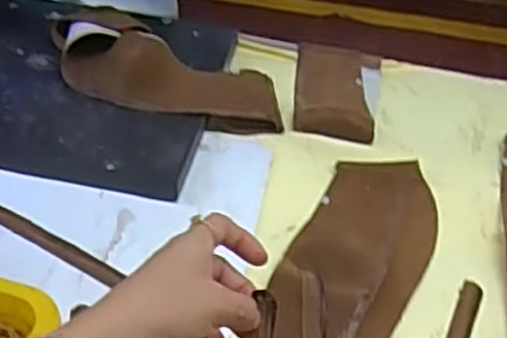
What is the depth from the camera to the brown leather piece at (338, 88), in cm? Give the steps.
Opposite edges: (334, 47), (334, 138)
Real size across the view: about 10.1 cm
Apparent size = 138 - 47 = 91 px
Focal length: about 720 px
Distance = focal length * real size / apparent size = 720 * 10.1 / 91 = 79.9 cm
